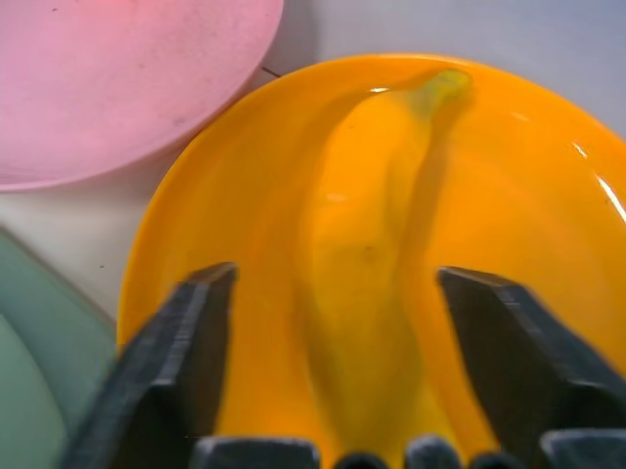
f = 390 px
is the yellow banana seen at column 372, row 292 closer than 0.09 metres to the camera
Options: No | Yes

No

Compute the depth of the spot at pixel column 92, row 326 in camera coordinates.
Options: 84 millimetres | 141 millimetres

141 millimetres

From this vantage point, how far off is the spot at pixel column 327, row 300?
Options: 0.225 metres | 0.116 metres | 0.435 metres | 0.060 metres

0.116 metres

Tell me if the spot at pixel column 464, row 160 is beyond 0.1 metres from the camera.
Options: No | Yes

Yes

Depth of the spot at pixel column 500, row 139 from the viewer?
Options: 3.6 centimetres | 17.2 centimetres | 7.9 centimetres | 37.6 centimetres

17.2 centimetres

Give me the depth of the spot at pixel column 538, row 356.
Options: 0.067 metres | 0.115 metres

0.067 metres

